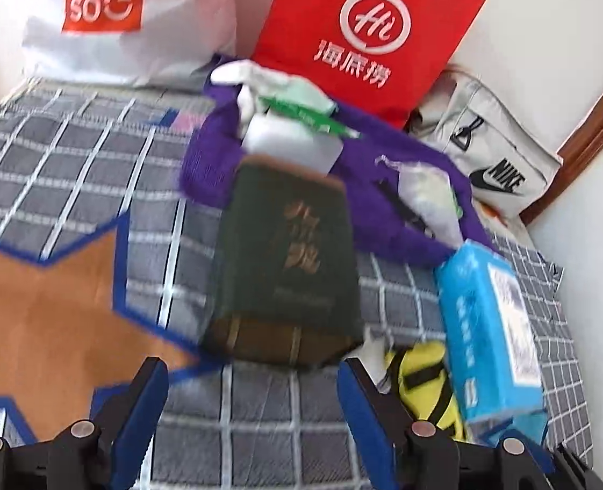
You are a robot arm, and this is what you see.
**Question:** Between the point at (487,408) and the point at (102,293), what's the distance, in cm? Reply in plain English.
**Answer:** Best guess: 28.9 centimeters.

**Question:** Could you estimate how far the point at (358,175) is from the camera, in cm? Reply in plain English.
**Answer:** About 36.4 centimeters from the camera.

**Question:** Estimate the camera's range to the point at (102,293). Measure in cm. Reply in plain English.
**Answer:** It's roughly 17.1 centimeters from the lens.

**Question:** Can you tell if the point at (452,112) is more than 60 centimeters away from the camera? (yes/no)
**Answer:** no

